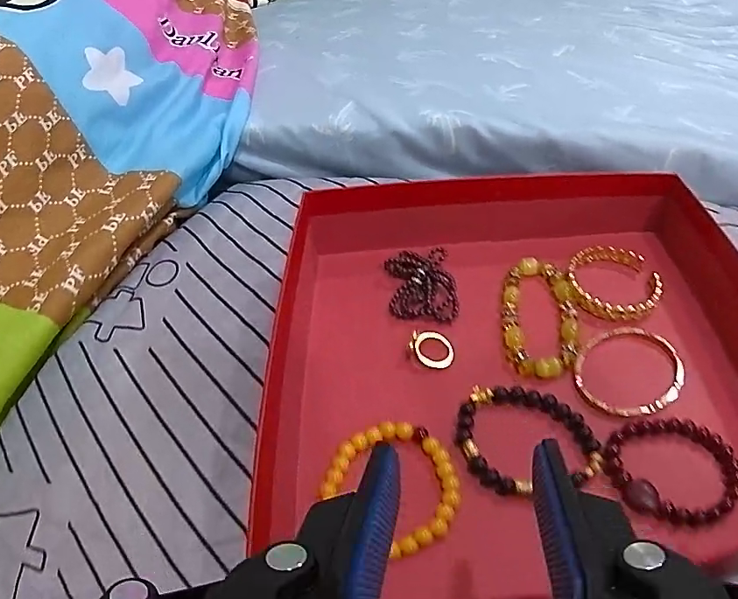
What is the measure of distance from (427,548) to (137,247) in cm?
28.9

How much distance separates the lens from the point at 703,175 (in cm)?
34.7

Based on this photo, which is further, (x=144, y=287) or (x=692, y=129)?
(x=692, y=129)

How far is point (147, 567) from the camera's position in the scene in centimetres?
20.6

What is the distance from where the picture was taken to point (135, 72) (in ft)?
1.36

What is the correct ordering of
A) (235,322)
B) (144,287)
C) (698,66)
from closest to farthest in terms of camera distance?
(235,322)
(144,287)
(698,66)

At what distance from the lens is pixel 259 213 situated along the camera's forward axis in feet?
1.29

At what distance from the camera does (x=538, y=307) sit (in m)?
0.29

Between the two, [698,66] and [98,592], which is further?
[698,66]

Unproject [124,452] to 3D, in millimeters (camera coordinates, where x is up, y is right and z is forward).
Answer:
(-77, -129, 252)

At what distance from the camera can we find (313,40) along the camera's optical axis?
57.7cm

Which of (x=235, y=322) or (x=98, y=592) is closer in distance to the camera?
(x=98, y=592)

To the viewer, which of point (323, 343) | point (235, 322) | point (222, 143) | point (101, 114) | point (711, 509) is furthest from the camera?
point (222, 143)

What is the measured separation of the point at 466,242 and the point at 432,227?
2.4cm

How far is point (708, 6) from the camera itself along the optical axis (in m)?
0.70

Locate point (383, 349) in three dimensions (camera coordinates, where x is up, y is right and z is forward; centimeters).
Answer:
(-2.6, 0.8, 28.3)

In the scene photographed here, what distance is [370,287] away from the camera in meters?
0.32

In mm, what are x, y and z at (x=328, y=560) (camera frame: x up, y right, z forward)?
(-42, -8, 81)

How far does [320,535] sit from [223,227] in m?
0.33

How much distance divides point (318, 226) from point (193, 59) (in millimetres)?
274

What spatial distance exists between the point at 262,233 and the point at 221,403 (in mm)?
144

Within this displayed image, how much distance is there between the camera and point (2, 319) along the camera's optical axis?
276 millimetres

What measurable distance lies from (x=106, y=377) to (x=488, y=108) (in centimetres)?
33.8
